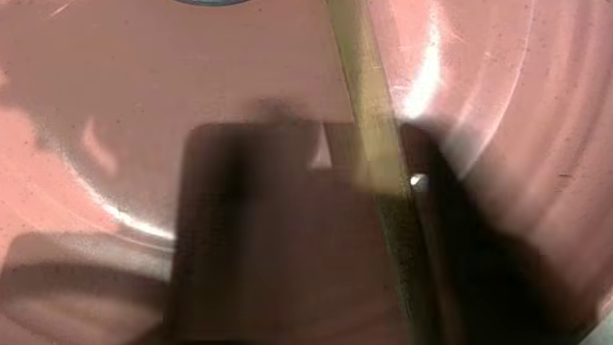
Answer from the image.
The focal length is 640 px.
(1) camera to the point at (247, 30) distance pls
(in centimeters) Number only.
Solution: 13.9
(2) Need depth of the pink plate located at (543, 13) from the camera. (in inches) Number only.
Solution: 5.3
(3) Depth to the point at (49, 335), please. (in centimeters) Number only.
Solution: 13.4
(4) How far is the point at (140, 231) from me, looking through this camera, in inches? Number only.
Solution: 5.5
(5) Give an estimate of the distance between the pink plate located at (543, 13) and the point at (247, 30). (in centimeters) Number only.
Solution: 6.3
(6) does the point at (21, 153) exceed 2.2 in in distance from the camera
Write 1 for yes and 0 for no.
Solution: 1
